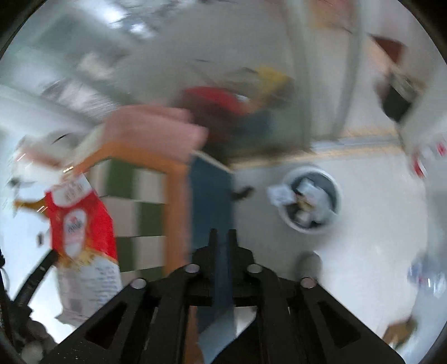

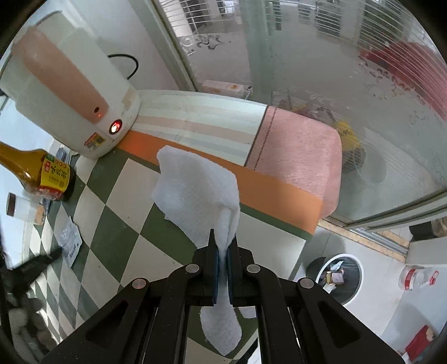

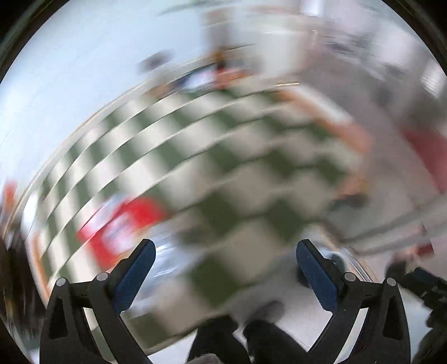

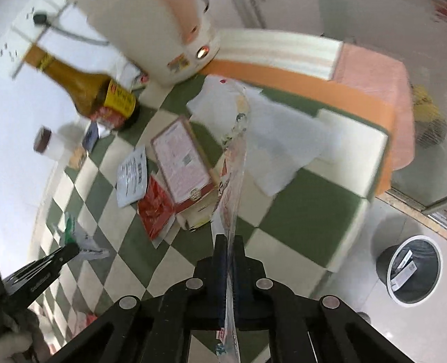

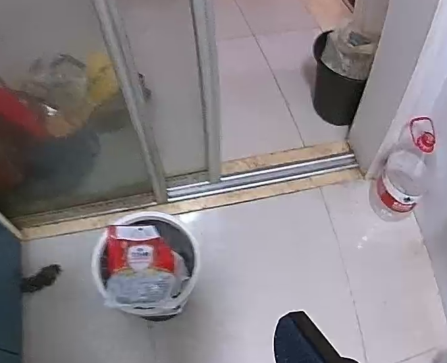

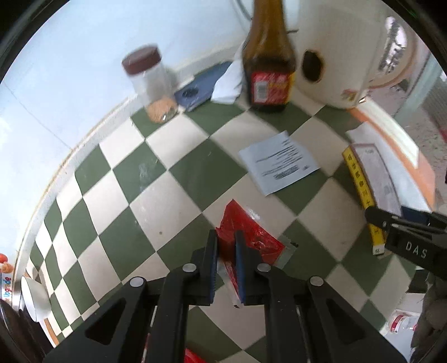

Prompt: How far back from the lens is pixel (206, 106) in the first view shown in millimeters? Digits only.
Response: 512

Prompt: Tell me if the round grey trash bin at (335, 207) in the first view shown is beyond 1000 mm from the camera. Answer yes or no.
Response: no

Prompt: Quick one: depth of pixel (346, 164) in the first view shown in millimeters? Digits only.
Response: 726

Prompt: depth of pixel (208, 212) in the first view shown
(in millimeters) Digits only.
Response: 639

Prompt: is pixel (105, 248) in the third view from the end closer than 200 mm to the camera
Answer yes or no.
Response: no

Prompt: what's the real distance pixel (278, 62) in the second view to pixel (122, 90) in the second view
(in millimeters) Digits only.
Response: 248

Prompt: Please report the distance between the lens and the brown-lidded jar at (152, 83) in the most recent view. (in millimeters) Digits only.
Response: 195

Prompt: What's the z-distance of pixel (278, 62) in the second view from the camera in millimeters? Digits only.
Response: 219

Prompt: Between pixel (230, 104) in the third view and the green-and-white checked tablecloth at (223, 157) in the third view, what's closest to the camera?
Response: green-and-white checked tablecloth at (223, 157) in the third view

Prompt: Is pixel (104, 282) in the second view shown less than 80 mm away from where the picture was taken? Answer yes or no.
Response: no

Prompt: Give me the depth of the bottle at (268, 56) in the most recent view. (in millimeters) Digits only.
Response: 167

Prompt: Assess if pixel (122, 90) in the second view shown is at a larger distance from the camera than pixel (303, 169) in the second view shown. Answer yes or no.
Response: yes

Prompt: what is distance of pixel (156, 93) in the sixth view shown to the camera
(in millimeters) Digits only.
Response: 213

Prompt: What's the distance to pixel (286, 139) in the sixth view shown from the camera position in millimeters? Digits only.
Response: 217

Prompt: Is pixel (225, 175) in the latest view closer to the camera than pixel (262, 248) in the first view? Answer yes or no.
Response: yes

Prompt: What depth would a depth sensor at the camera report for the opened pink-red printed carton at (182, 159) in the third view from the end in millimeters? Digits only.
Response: 248

